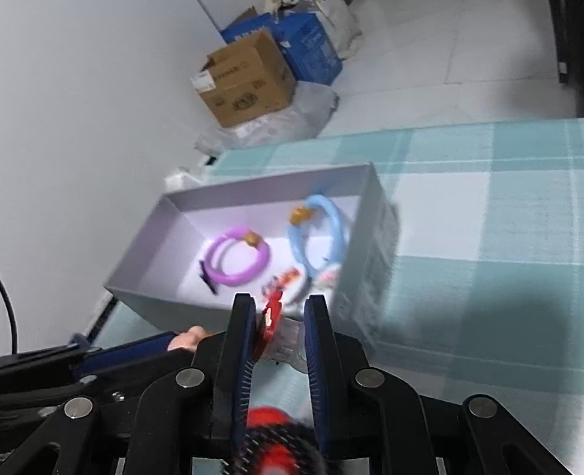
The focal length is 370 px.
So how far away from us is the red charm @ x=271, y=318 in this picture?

Around 120 millimetres.

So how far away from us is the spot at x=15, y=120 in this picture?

Around 718 millimetres.

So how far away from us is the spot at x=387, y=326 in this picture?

Around 200 millimetres.

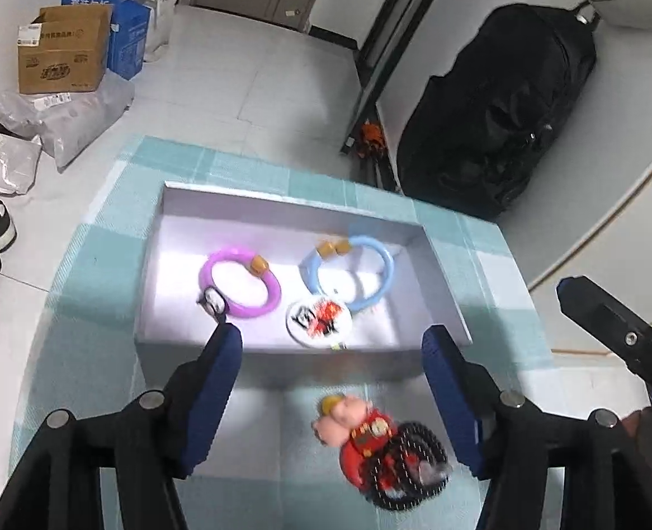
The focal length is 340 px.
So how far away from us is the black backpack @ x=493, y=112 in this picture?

Around 430 millimetres.

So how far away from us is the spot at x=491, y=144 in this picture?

Around 457 millimetres.

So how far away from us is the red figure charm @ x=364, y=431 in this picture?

Around 180 millimetres.

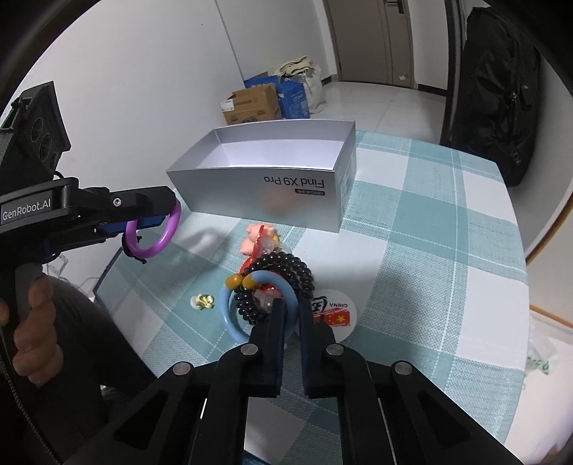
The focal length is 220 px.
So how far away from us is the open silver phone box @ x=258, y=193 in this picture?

Around 179 millimetres.

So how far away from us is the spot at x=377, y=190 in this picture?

Around 206 millimetres.

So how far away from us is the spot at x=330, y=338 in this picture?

Around 87 millimetres.

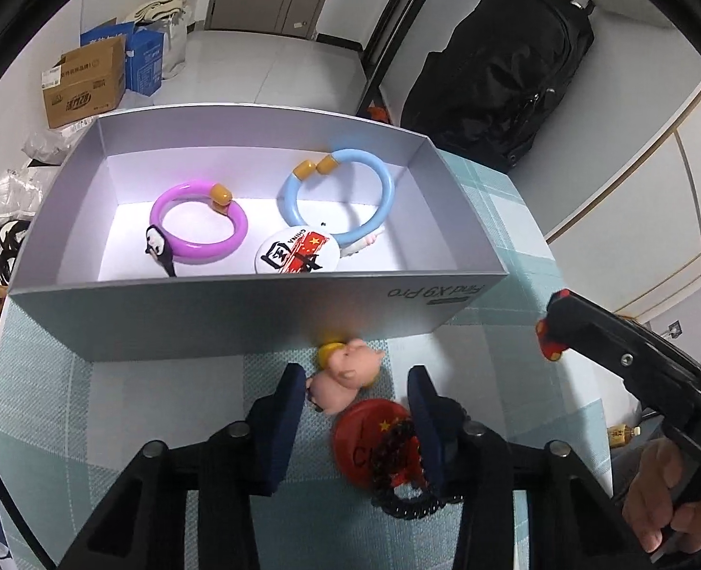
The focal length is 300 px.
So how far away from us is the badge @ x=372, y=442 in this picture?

Around 112 millimetres.

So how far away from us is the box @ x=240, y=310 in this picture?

Around 84 millimetres.

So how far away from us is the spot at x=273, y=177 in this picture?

Around 154 millimetres.

